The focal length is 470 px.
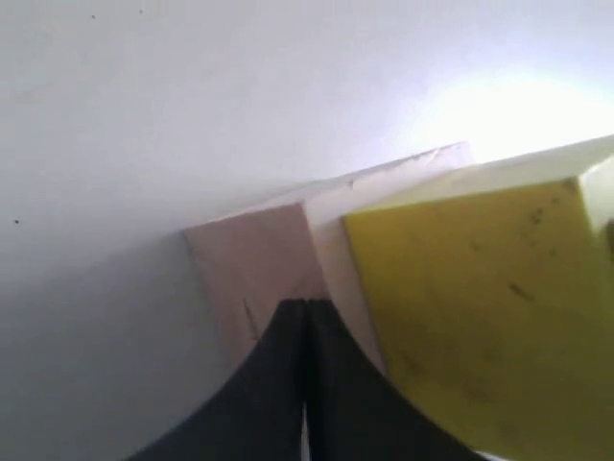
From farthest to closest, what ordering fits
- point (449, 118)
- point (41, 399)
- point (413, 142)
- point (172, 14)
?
point (449, 118), point (413, 142), point (172, 14), point (41, 399)

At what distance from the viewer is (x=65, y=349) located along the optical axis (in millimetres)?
156

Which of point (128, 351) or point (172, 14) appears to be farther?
point (172, 14)

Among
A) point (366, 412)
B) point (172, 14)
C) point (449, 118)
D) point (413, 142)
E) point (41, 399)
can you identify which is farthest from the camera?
point (449, 118)

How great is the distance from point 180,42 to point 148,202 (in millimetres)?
67

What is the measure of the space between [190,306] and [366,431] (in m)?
0.127

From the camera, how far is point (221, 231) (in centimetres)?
15.3

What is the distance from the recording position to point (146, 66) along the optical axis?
0.598 ft

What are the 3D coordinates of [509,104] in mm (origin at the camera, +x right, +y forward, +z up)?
(144, 335, 74)

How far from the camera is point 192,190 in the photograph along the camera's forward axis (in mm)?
187

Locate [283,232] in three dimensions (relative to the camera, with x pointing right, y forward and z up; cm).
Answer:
(-0.6, 12.0, -0.6)

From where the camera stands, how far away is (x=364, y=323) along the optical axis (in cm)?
11.6

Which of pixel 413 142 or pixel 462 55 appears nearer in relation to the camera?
pixel 413 142

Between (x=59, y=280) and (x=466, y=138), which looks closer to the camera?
(x=59, y=280)

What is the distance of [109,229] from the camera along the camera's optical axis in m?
0.168

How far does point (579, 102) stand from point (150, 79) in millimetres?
364

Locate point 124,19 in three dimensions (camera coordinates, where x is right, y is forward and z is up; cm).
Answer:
(-6.8, 17.9, 7.1)

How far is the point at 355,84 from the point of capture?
24.8 centimetres

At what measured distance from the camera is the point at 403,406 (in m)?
0.073

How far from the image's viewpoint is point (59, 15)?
0.166 m

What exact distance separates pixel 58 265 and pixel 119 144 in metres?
0.047

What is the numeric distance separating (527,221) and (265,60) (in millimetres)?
162

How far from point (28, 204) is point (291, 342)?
11.0 cm
